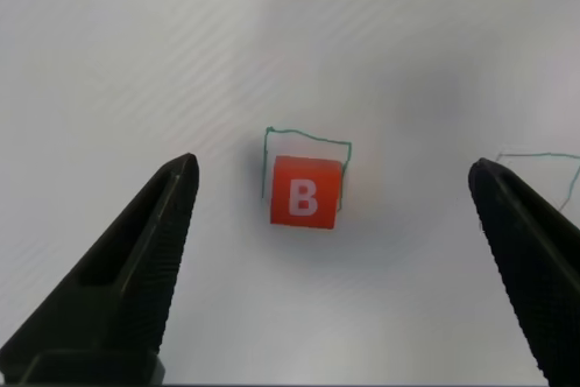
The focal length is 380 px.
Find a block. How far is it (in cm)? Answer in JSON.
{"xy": [306, 177], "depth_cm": 16.7}
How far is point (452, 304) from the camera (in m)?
0.210
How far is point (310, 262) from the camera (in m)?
0.199
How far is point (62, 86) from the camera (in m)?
0.165
